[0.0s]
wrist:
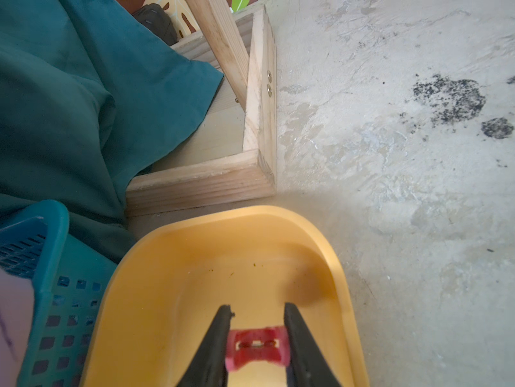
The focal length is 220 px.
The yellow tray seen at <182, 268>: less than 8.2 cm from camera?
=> no
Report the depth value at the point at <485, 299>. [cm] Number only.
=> 13.2
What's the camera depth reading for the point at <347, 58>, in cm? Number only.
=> 25.8
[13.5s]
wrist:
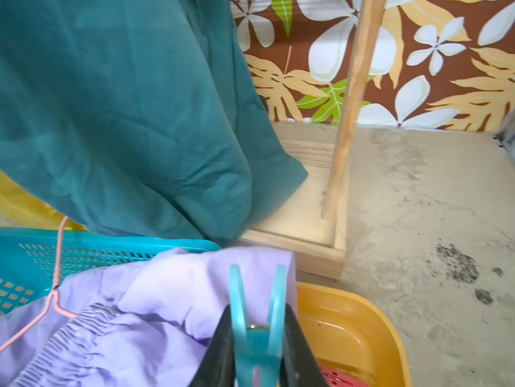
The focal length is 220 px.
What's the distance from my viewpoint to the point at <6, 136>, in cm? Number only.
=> 10.4
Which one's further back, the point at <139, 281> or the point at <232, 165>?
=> point at <232, 165>
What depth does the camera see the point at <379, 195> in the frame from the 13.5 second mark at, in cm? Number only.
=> 40.5
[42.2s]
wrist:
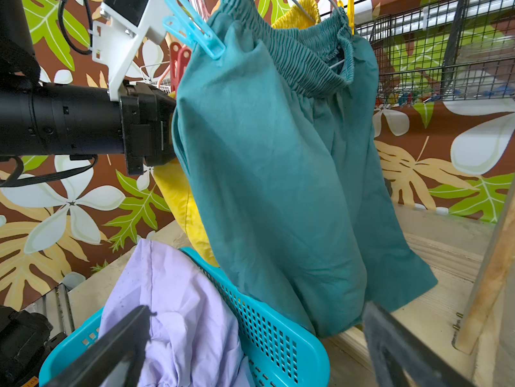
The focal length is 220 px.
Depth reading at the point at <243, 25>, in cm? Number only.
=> 18.6
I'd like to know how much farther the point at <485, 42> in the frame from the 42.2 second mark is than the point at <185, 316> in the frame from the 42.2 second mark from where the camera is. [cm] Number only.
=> 6.5
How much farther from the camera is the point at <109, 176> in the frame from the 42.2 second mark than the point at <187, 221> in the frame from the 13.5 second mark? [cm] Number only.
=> 43.6
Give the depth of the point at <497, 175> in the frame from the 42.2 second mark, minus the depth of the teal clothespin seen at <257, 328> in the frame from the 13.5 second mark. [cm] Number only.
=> 37.4
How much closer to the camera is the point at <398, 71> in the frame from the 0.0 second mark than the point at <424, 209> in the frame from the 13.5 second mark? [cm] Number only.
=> 15.4
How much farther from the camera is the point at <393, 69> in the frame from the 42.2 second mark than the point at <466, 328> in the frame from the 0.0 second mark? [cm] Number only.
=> 34.4
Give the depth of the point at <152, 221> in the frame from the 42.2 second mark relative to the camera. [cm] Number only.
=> 79.2
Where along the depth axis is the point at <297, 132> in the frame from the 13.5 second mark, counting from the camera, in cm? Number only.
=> 56.8
